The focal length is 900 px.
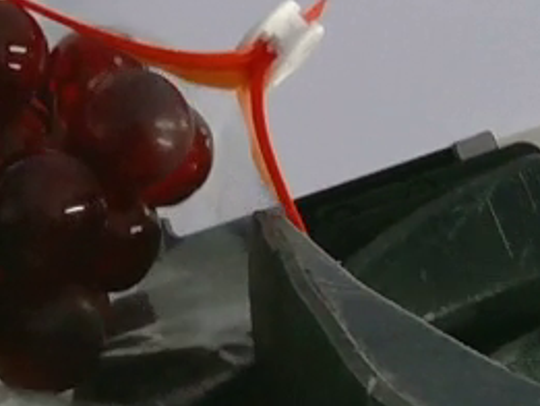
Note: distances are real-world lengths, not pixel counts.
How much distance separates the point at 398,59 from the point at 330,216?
2.029 ft

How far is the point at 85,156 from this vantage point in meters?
0.149

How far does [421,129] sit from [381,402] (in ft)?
2.431

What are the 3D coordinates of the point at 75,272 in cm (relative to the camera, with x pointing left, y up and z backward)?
(3.2, -1.1, -14.4)

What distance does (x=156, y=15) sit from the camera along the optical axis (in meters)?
0.800

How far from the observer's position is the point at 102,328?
152mm

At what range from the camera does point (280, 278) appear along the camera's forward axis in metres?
0.114

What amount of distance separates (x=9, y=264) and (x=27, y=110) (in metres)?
0.029

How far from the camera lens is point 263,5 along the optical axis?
2.619 feet

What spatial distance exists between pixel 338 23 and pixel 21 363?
0.689 metres

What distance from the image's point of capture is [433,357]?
9.0cm

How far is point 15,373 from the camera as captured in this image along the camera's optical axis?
142 mm

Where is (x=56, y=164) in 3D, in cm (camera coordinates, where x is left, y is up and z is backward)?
(3.5, 0.6, -14.3)

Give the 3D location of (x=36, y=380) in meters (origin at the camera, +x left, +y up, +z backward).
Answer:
(0.038, -0.028, -0.143)

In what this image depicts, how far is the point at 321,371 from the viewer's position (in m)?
0.092

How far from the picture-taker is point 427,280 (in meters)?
0.179
